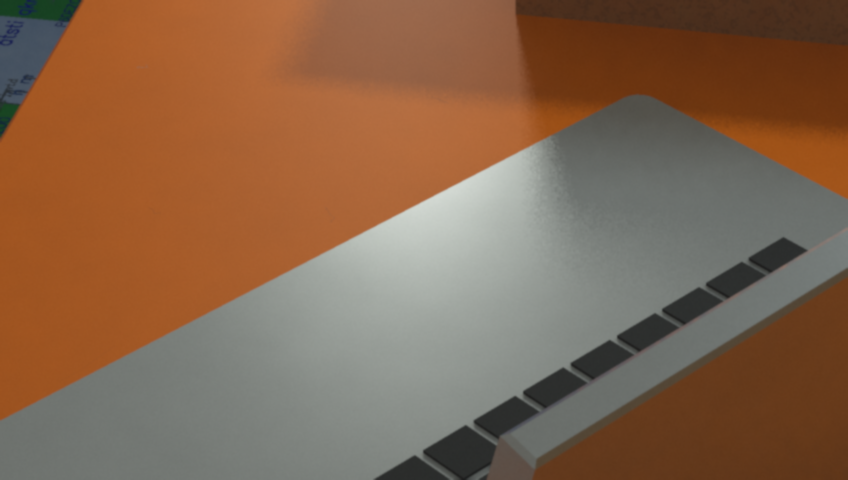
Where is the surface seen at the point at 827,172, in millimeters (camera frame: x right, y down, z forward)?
(131, -22, 827)

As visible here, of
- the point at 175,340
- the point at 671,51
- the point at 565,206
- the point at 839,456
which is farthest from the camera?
the point at 671,51

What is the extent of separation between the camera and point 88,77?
877 millimetres

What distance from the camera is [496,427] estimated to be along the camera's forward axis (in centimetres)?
69.9

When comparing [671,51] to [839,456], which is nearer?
[839,456]

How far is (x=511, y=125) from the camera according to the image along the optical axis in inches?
33.51

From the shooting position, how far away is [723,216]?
785 mm

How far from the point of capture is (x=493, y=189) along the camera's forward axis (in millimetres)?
798

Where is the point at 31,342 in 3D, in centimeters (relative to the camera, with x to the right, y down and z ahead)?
(-11.6, 3.0, 75.3)

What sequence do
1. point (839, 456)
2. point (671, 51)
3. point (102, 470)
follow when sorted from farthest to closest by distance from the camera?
point (671, 51), point (102, 470), point (839, 456)

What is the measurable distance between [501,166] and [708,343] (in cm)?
39.9

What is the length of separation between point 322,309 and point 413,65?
0.529 feet

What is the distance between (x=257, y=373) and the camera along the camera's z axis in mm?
721

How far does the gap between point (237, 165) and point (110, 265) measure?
67 millimetres

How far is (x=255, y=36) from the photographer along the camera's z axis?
90.0 centimetres

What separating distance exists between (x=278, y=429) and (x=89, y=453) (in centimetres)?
5.2

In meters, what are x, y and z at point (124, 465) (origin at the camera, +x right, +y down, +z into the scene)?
(-0.081, 0.061, 0.688)

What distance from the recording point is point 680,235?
2.549 feet

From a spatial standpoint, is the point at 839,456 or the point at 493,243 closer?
the point at 839,456

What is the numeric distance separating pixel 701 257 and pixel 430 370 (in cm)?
9.9

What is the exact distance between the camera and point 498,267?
0.763 meters

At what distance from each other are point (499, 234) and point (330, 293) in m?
0.059
